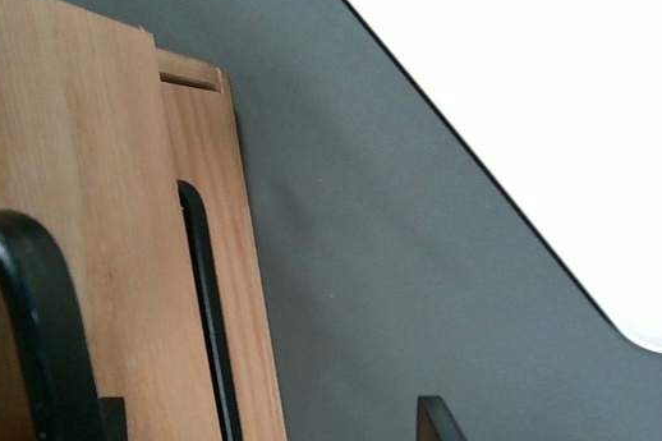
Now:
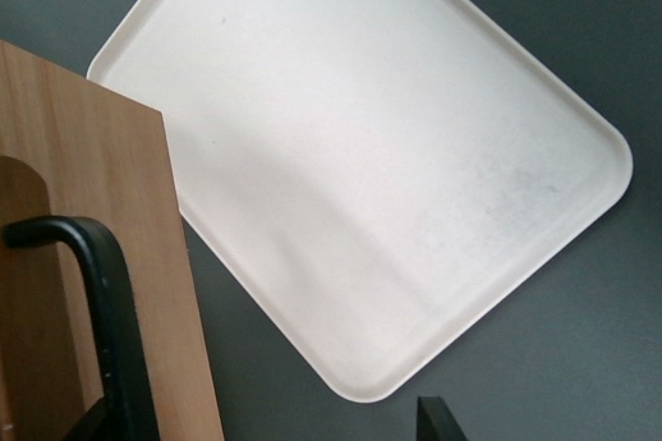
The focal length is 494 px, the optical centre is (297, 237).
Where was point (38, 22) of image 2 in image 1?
out of view
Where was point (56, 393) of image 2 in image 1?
moved
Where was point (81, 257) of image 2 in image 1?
moved
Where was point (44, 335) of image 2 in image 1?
moved
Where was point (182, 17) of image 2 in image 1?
out of view
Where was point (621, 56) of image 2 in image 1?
out of view
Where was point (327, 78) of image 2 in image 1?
out of view
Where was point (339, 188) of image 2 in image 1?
out of view
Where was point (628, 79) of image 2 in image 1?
out of view
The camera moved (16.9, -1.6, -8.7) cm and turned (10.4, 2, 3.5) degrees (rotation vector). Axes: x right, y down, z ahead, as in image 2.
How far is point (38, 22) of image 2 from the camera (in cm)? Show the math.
Same point in image 1: out of view, so can't triangulate
Depth by eye: about 47.4 cm
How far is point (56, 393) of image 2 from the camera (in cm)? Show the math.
Same point in image 1: it moved, so can't triangulate
Depth by eye: about 14.8 cm
